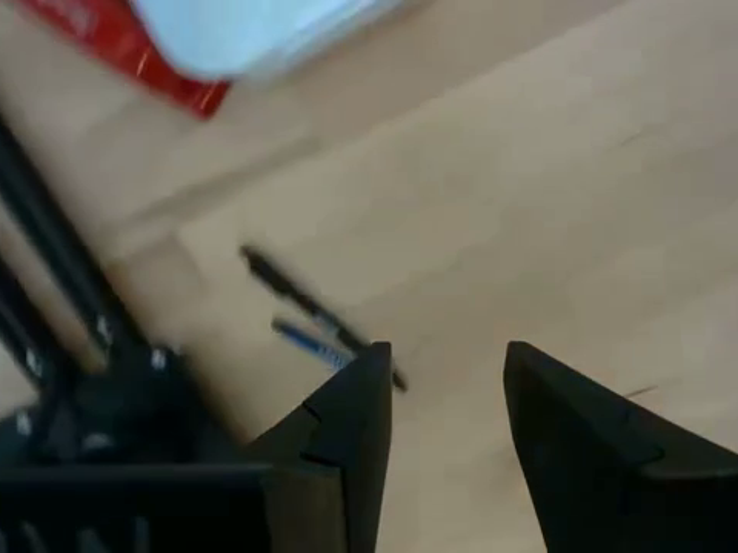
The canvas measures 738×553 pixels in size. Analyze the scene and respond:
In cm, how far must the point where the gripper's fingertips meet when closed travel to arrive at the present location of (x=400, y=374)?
24.2

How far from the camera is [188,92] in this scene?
29.2 centimetres

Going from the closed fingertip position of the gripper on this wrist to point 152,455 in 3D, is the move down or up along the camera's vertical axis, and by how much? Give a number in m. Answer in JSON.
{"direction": "down", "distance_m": 0.086}

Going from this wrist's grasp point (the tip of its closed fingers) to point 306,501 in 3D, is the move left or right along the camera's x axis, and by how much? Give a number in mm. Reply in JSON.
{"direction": "left", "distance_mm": 23}

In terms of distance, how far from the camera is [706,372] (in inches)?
13.00

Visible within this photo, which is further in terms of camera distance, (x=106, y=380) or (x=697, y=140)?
(x=106, y=380)

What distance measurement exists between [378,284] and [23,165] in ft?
0.765

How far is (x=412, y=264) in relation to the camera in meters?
0.326

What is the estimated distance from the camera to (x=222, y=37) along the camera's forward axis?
23.0cm

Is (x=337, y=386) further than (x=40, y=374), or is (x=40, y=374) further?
(x=40, y=374)

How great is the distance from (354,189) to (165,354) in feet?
0.527

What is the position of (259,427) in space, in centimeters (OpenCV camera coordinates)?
(-7.9, 11.0, 36.3)

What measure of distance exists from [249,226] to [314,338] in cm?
8.6

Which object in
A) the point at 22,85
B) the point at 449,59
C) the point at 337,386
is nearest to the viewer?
the point at 337,386

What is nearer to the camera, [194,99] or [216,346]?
[194,99]

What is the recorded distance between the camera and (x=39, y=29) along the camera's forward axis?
0.306 metres

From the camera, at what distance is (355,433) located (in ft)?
0.218

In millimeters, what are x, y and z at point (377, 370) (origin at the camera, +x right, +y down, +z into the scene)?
(2, 17, 89)

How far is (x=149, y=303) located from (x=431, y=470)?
23.2cm

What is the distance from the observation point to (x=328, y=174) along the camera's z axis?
0.316m

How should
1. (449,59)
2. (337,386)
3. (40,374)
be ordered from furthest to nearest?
(40,374), (449,59), (337,386)

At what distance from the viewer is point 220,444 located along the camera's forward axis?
0.342 m

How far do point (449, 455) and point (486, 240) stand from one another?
0.160m

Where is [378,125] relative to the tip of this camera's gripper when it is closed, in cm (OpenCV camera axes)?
(-1.0, -11.3, 19.8)

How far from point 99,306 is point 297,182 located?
0.153 metres

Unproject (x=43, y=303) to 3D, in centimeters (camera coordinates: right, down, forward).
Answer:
(-21.6, 1.8, 34.2)

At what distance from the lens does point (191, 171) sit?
0.321 m
